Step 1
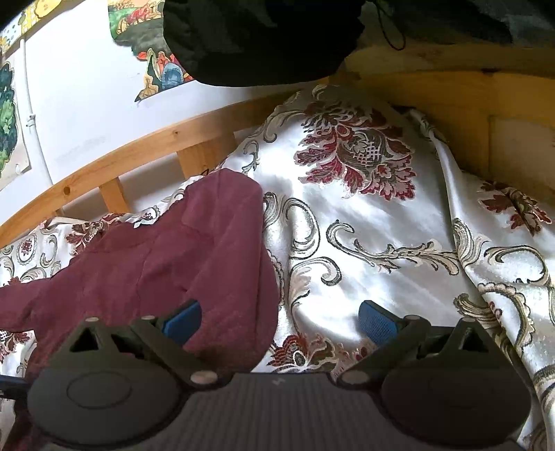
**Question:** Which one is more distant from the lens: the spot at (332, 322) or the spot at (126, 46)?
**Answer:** the spot at (126, 46)

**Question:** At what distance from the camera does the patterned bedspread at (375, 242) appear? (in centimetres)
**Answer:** 21.8 centimeters

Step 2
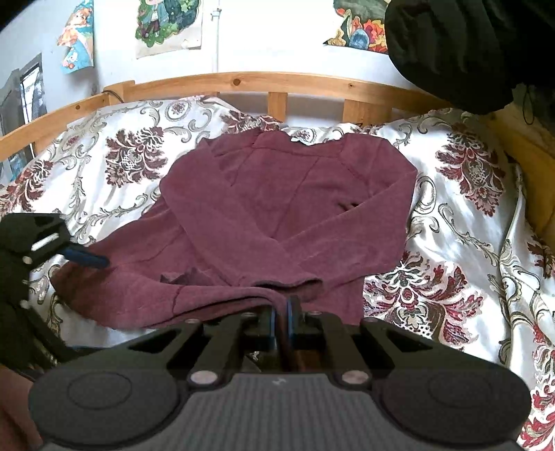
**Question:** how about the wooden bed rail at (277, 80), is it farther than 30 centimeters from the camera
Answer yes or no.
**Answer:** yes

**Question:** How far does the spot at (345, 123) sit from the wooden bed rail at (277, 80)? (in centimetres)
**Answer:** 19.5 centimeters

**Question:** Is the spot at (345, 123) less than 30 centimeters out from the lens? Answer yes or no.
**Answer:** no

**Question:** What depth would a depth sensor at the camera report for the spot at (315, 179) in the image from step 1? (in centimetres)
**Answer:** 26.5 centimeters

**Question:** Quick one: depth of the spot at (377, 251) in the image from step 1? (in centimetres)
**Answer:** 21.1 centimeters

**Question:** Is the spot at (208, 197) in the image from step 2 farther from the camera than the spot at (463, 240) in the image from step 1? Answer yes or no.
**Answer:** yes

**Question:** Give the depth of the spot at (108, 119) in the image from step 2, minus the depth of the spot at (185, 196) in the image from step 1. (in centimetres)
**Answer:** 6.8 centimeters

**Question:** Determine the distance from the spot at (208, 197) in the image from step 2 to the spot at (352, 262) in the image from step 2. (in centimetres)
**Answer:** 24.4 centimeters

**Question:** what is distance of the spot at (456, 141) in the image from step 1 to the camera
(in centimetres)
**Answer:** 25.7 centimeters

